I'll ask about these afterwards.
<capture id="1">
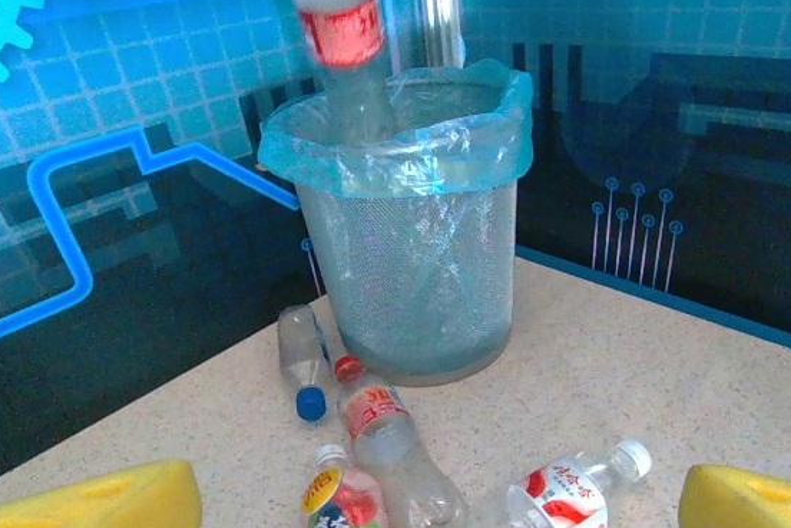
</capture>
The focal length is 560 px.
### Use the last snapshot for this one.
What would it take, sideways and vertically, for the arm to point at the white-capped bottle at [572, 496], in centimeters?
right by 10.3, down by 25.6

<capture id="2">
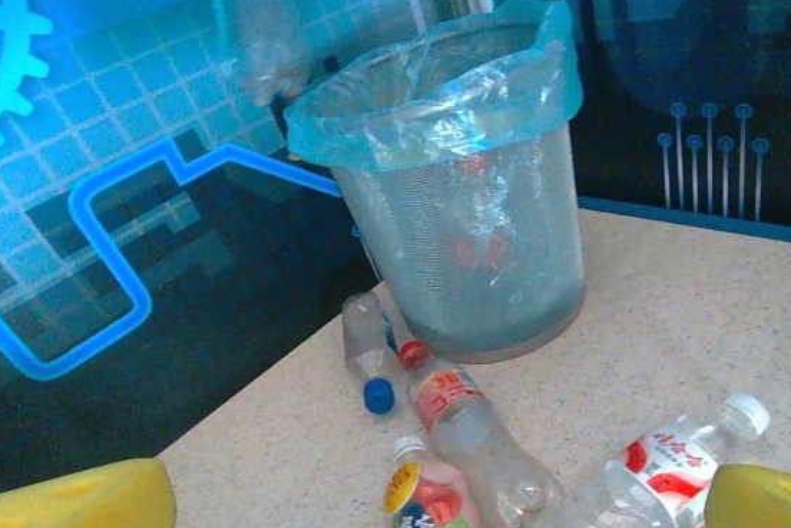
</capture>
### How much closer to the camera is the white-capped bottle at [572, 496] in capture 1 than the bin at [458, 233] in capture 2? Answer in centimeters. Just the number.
8.0

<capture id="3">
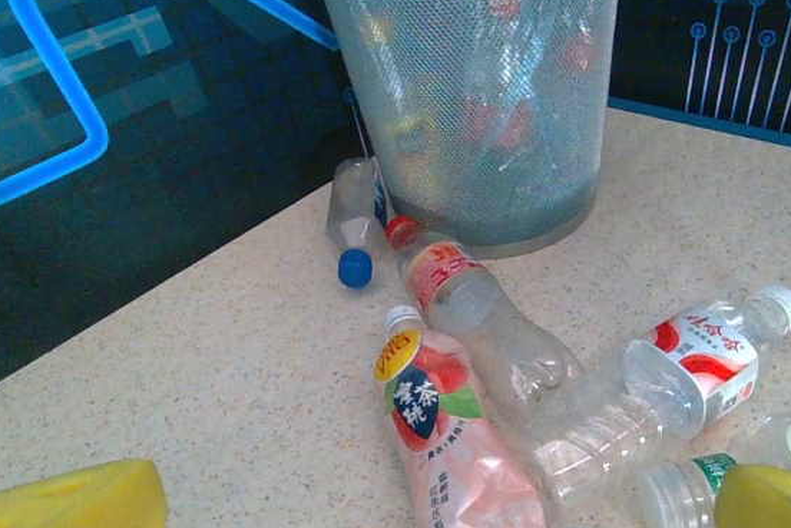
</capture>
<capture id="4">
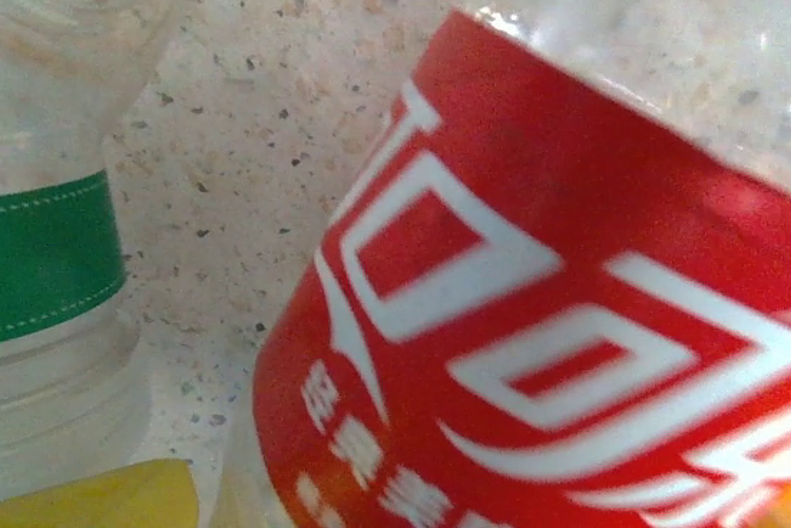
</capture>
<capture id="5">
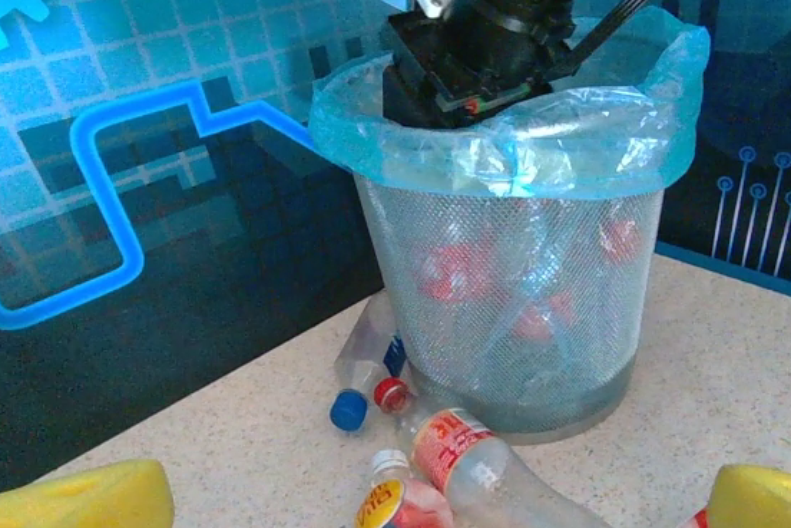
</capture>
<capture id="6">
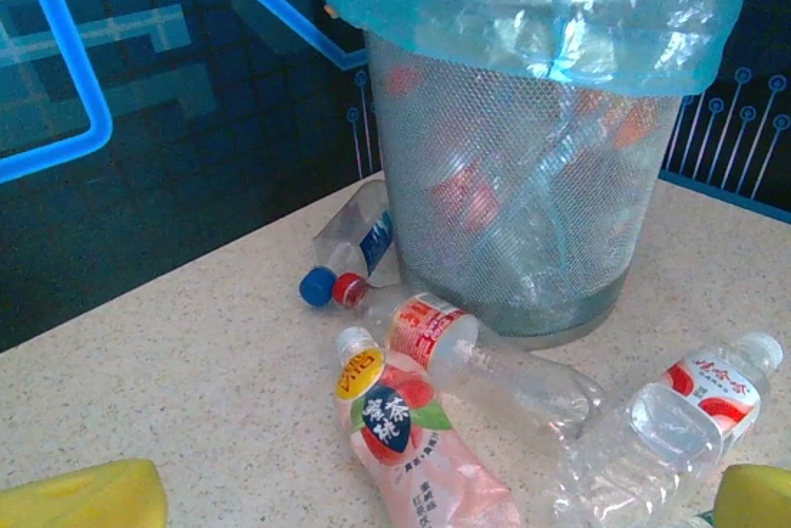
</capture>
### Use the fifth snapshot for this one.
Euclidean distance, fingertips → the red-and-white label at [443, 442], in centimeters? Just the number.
33.2

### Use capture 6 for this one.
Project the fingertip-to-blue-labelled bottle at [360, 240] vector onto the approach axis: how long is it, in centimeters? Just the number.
42.0

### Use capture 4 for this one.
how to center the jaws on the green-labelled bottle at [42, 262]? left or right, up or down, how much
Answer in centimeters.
left by 5.3, up by 4.2

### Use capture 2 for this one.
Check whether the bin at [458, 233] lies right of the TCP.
Yes.

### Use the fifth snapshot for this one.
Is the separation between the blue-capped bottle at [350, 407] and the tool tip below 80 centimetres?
Yes.

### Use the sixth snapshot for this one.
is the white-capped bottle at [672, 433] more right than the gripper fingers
Yes.

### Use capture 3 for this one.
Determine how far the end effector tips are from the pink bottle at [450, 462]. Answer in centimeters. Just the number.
22.1

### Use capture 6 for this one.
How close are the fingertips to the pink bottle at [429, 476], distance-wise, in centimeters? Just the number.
23.7

